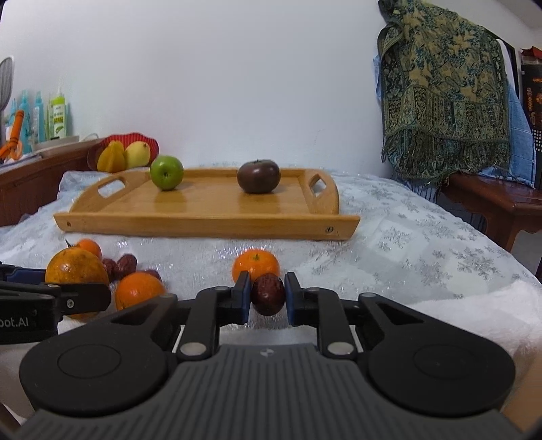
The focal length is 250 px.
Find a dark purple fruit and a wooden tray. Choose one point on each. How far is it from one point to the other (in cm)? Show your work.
Dark purple fruit: pixel (258, 176), depth ≈ 36.7 cm
Wooden tray: pixel (207, 205), depth ≈ 34.1 cm
Gap across the image ≈ 8.2 cm
Depth gap = 36.7 - 34.1 = 2.6 cm
Straight-line distance = sqrt(gap across the image^2 + depth gap^2) = sqrt(8.2^2 + 2.6^2) = 8.6 cm
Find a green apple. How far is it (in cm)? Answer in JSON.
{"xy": [166, 168], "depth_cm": 38.5}
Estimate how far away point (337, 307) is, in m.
0.082
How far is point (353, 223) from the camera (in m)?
0.249
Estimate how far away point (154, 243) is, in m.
0.252
